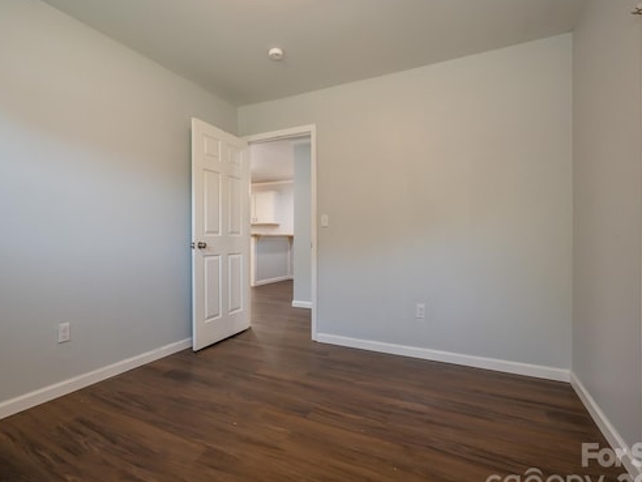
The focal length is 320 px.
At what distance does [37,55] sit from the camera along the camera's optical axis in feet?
5.70

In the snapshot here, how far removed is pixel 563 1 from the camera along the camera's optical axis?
6.40 ft

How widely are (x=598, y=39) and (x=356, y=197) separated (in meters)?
1.72

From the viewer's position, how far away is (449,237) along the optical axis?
2.57 metres

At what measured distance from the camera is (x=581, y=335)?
2.08 meters

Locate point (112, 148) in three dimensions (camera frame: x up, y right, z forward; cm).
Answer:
(66, -149, 215)

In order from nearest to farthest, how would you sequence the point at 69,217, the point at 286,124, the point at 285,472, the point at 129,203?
the point at 285,472 < the point at 69,217 < the point at 129,203 < the point at 286,124

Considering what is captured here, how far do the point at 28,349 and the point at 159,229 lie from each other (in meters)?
1.14

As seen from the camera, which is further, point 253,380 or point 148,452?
point 253,380

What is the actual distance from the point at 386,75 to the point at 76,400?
129 inches

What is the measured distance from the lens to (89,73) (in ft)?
6.59

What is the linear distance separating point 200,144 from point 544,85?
263cm

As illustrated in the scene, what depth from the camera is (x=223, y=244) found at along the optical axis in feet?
9.81

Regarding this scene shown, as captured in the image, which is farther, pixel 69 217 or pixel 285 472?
pixel 69 217

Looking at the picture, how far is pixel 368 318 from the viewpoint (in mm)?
2848

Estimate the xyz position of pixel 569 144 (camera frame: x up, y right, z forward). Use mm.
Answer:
(648, 1650, 2256)

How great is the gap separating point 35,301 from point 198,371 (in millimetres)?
1122

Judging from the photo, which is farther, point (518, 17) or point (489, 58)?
point (489, 58)

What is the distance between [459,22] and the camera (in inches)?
83.5

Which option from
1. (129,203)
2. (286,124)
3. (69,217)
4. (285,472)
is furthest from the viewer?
(286,124)

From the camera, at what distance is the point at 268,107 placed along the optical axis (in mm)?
3241

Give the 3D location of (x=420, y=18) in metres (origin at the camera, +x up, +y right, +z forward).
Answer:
(1.41, 0.62, 2.07)

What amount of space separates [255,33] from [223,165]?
120 cm
